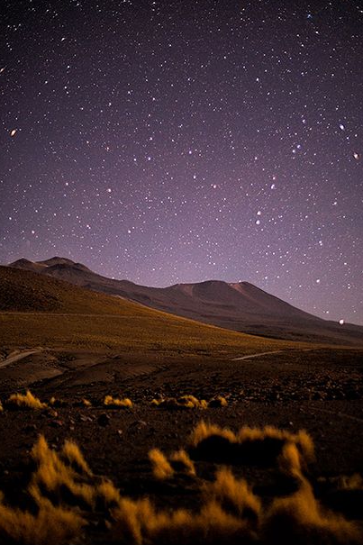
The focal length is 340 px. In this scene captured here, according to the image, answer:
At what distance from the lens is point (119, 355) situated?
27171mm

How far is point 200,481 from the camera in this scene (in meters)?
4.49

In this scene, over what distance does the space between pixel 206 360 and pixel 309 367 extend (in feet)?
24.4

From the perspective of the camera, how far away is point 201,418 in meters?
7.94

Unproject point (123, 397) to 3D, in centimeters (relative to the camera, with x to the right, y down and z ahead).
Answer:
(-223, 488, 1317)

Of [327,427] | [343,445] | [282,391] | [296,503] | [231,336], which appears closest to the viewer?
[296,503]

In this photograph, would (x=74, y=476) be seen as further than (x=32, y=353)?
No

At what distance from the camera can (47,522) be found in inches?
130

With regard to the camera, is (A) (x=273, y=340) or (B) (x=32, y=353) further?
(A) (x=273, y=340)

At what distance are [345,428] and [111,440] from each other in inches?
182

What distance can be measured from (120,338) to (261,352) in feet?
60.7

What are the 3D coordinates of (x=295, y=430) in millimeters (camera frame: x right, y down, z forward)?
(2322, 3209, 6794)

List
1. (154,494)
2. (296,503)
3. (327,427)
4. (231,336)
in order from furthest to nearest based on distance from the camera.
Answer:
(231,336) → (327,427) → (154,494) → (296,503)

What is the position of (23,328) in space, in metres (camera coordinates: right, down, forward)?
(-20.61, 7.39, 44.74)

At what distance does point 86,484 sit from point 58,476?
360 millimetres

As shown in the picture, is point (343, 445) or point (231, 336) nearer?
point (343, 445)

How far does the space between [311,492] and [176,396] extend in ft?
32.7

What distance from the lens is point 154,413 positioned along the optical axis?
28.8ft

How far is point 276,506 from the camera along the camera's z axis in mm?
3446

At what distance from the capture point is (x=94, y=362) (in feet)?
78.4

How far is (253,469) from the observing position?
16.1 ft

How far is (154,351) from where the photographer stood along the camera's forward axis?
3325 cm

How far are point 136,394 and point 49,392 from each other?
405 centimetres
